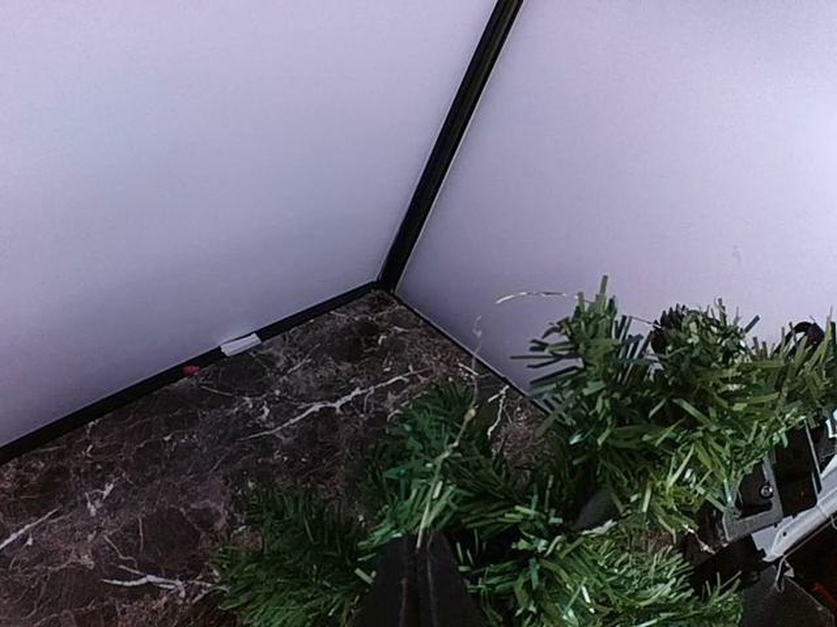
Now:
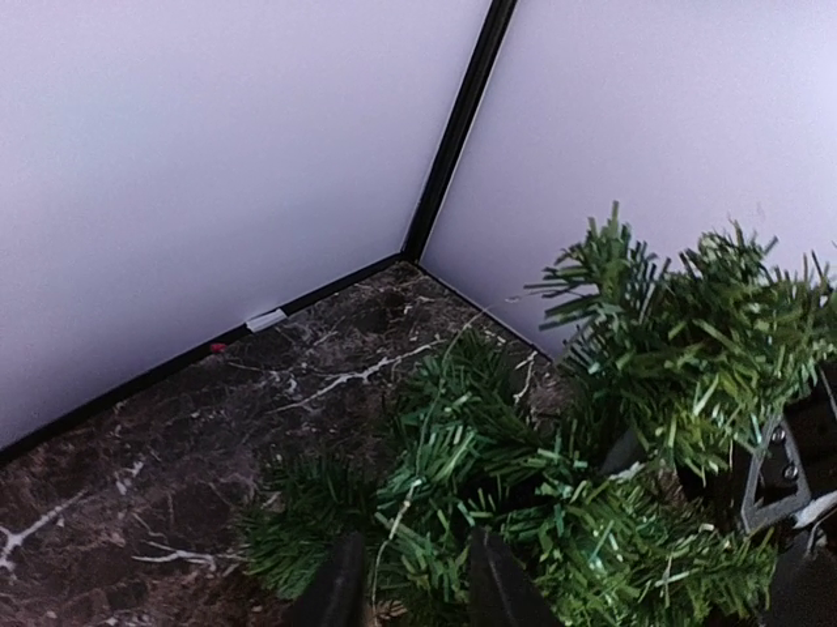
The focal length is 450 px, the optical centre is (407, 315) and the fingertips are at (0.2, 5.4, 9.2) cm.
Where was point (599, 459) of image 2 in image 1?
[574, 513]
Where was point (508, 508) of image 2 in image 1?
[485, 562]
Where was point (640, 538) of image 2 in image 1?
[610, 589]
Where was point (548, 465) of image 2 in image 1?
[524, 520]
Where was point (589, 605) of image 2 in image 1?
out of view
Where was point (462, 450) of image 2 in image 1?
[441, 503]
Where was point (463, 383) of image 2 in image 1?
[444, 437]
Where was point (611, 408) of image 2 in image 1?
[587, 466]
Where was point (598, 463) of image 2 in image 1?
[572, 517]
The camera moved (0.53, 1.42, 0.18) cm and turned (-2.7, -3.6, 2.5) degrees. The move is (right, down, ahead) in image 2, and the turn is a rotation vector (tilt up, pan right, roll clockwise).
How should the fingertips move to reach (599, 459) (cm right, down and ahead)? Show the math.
Same point in image 1: (574, 513)
Lens distortion: too large to triangulate
Depth: about 14.5 cm
Right of the camera: about 6.9 cm
Down from the camera: about 5.1 cm
Offset = (right, down, depth) - fingertips = (6.9, 5.1, 14.5) - (0.2, 5.4, 9.2) = (6.7, -0.3, 5.3) cm
Between the fingers? no
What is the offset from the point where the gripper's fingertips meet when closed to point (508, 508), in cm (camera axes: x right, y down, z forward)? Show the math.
Same point in image 1: (485, 562)
Lens distortion: too large to triangulate
Depth: about 14.0 cm
Right of the camera: about 3.4 cm
Down from the camera: about 6.6 cm
Offset = (right, down, depth) - fingertips = (3.4, 6.6, 14.0) - (0.2, 5.4, 9.2) = (3.2, 1.2, 4.8) cm
Between the fingers? no
